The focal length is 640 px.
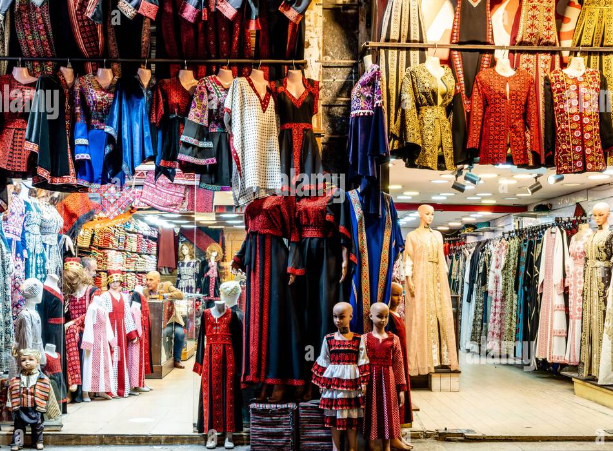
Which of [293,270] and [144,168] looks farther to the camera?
[144,168]

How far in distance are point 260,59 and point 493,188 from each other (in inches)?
151

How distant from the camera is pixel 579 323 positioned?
6.69 metres

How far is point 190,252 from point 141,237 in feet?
1.64

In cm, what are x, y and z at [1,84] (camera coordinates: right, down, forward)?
(-209, -97, 440)

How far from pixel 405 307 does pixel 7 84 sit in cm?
405

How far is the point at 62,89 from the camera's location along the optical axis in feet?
14.5

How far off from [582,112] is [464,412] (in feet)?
8.90

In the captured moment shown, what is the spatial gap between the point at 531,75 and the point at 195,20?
2.41m

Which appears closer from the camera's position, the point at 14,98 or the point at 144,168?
the point at 14,98

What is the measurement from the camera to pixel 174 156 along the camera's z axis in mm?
4484

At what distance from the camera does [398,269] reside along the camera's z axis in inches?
249

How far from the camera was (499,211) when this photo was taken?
27.9ft

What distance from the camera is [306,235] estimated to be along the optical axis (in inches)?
179

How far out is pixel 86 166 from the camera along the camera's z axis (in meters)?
4.43

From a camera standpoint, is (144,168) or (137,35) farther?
(144,168)

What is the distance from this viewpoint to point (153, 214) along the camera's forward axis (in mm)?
5347

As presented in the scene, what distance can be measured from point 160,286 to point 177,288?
0.19 m

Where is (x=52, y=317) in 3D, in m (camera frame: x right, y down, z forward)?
(-2.09, 0.76, 5.30)

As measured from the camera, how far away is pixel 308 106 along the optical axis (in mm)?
4574

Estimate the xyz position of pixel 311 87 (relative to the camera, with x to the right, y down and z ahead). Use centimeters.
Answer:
(4, -99, 457)
